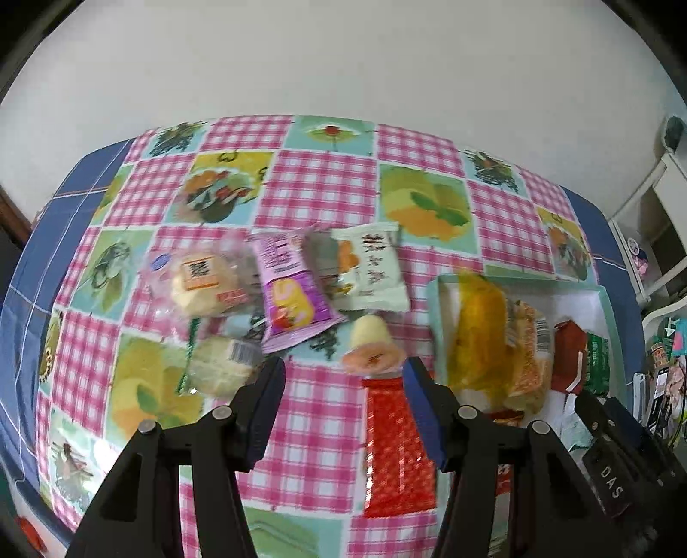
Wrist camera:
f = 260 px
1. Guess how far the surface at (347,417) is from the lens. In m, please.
0.192
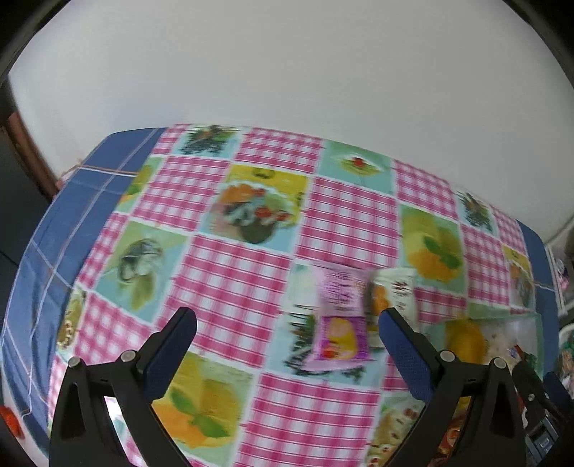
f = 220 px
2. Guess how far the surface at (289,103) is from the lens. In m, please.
0.296
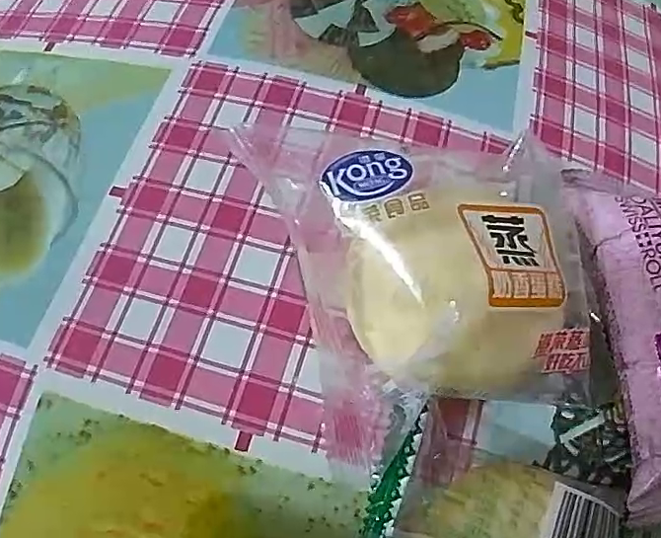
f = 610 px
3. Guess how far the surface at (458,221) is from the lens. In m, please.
0.129
